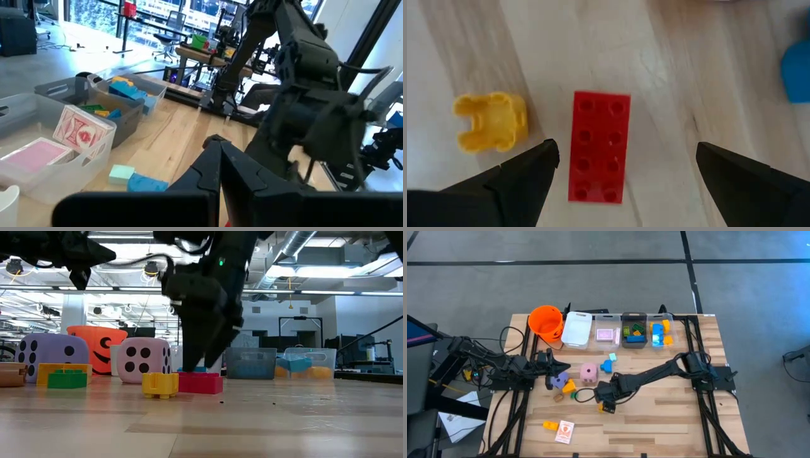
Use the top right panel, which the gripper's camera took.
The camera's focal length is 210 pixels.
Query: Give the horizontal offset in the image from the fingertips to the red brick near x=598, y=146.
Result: 16 millimeters left
